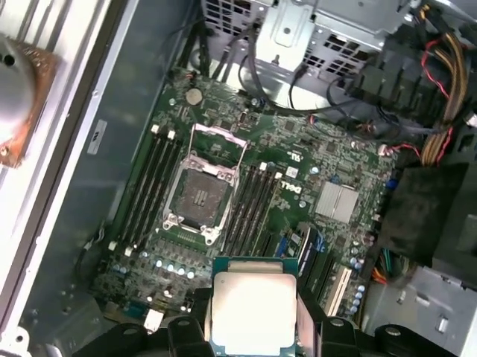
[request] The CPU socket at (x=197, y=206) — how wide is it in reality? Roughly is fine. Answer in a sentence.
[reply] I'd estimate 7cm.
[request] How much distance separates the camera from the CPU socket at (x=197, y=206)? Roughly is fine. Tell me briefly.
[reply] Roughly 36cm.
